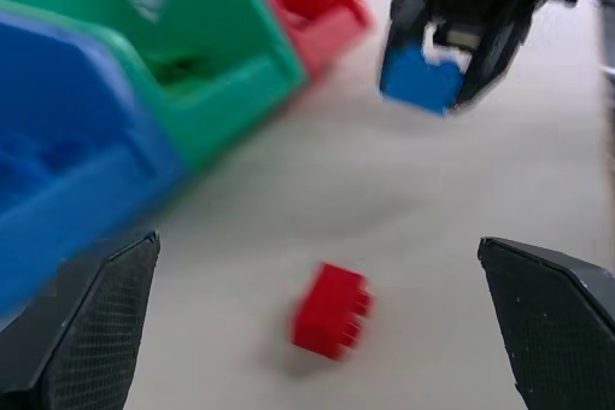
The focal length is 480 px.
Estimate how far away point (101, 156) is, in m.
0.197
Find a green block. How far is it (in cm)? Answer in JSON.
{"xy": [209, 57], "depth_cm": 32.7}
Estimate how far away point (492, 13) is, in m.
0.247
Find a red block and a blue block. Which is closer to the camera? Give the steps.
Red block: at (327, 321), depth ≈ 17.7 cm
Blue block: at (415, 81), depth ≈ 24.0 cm
Depths: 17.7 < 24.0
Answer: red block
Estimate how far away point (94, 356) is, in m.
0.068
